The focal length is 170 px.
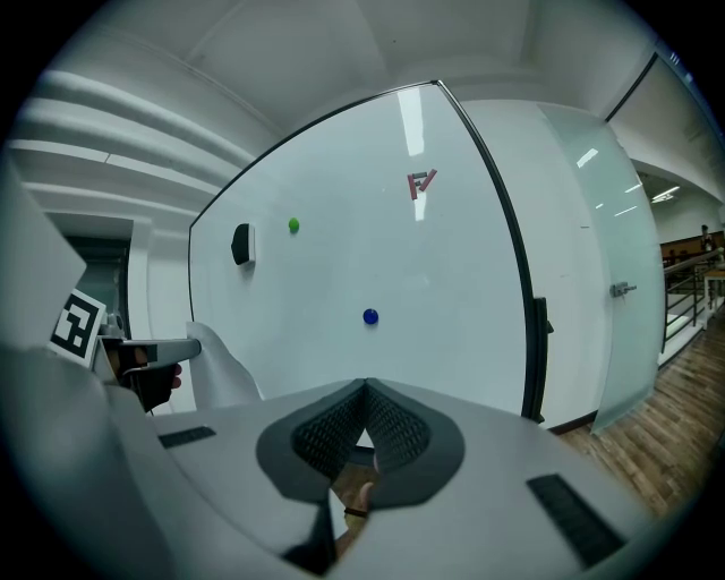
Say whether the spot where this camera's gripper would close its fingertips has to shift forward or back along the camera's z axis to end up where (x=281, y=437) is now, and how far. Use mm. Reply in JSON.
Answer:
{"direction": "back", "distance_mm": 59}

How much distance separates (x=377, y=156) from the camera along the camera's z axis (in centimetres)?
31.0

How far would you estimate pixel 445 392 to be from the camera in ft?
0.917

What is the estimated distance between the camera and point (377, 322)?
12.60 inches

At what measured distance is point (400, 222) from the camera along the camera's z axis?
301mm

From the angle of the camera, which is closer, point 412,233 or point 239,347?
point 412,233

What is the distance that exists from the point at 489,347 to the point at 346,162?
47.9 cm

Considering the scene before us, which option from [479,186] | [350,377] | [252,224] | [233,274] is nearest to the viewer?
[479,186]

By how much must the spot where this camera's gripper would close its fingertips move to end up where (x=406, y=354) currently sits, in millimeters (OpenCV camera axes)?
(84, 61, 197)

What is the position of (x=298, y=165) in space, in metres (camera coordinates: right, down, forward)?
(-0.176, -0.338, 0.379)

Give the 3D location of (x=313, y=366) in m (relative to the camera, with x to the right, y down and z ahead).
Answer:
(-0.120, 0.172, 0.373)

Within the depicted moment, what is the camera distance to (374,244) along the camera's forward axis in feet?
1.046

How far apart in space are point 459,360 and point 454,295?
119 millimetres

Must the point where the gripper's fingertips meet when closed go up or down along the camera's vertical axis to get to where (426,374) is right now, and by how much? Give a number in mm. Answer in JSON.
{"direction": "down", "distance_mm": 100}

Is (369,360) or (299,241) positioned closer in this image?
(369,360)

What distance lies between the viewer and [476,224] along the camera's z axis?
25.7 cm

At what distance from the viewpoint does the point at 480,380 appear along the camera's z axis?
10.17 inches

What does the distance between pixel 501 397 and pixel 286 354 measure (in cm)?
48.7

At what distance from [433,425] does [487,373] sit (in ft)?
0.964

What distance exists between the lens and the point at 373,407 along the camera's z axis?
92mm

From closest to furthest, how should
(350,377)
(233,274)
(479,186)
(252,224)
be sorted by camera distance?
(479,186)
(350,377)
(252,224)
(233,274)

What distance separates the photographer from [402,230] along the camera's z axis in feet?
0.987

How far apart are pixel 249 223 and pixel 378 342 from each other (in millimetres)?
498

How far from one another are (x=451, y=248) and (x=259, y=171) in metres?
0.599

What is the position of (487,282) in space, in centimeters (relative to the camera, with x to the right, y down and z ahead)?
(20.9, -1.7, 25.5)

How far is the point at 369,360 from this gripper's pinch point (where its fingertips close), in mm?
236
